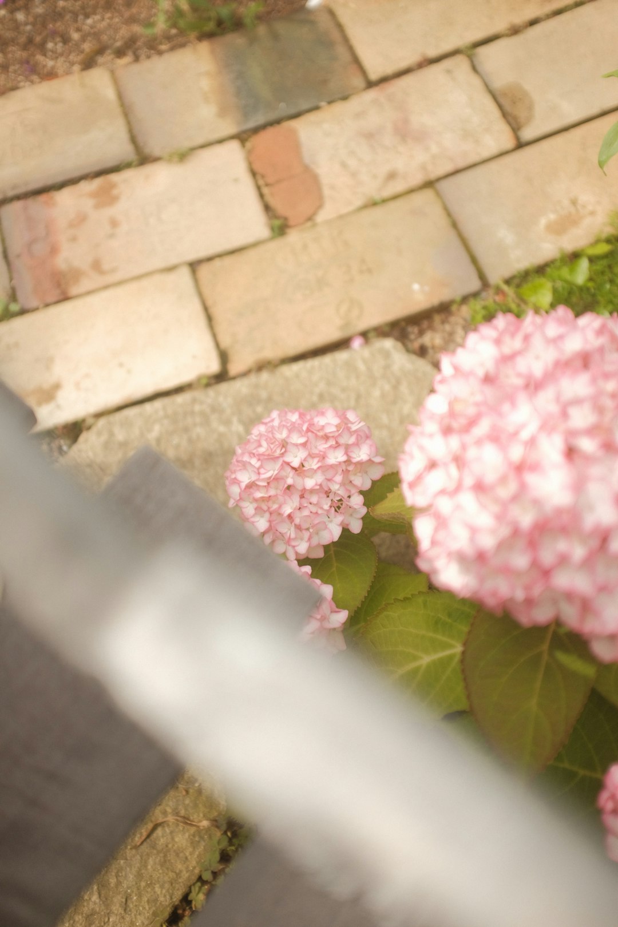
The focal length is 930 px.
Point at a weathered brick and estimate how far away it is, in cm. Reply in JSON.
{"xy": [333, 279], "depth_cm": 83.6}
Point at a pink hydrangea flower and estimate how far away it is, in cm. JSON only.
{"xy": [303, 478], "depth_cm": 57.9}
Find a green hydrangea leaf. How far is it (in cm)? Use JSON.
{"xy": [526, 686], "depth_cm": 45.8}
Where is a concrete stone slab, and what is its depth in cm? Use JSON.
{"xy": [248, 402], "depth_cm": 79.6}
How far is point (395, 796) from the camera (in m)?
0.374
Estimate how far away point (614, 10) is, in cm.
92.2
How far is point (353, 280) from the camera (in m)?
0.834
